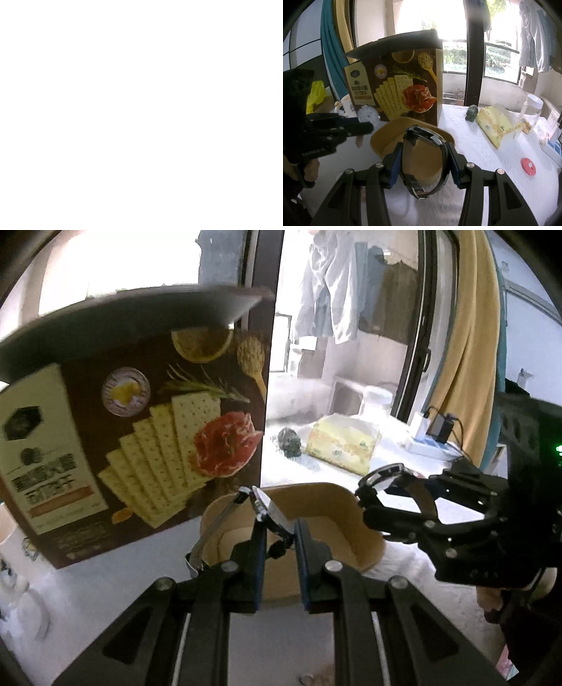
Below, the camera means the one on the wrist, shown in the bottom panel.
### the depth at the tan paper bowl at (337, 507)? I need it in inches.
9.8 inches

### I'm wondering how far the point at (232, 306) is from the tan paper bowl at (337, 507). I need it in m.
0.242 metres

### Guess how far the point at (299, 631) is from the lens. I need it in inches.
6.2 inches

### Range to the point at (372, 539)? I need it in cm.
19.9 centimetres

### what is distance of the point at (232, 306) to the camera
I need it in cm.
14.6 centimetres

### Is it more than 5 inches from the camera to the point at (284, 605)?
yes

